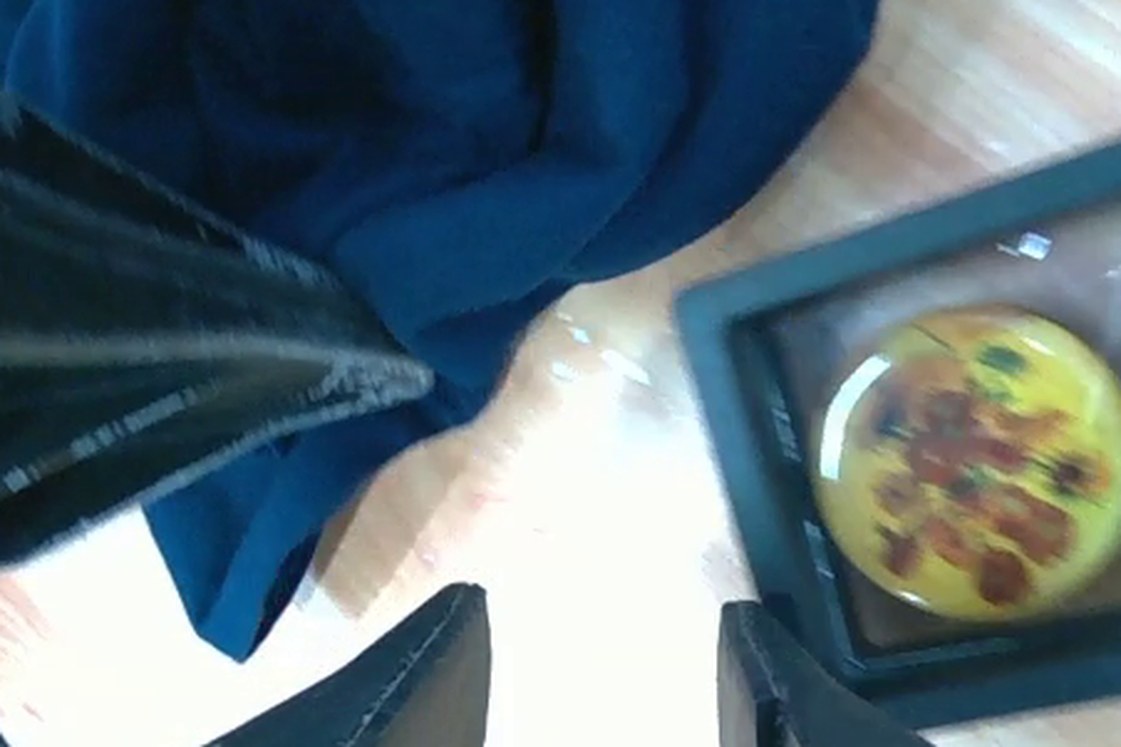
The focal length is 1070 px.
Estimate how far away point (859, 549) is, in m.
0.159
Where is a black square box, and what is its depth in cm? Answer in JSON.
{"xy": [1072, 254], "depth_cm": 15.0}
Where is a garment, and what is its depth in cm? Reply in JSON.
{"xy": [472, 85], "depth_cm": 15.7}
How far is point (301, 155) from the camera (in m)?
0.169
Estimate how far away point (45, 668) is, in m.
0.282
